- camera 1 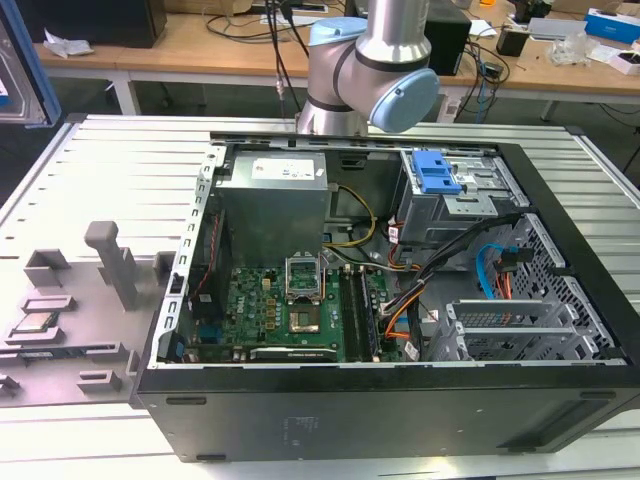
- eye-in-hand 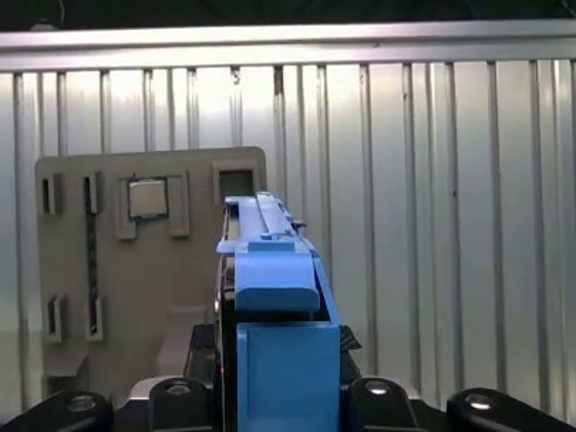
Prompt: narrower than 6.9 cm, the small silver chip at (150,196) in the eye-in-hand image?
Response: yes

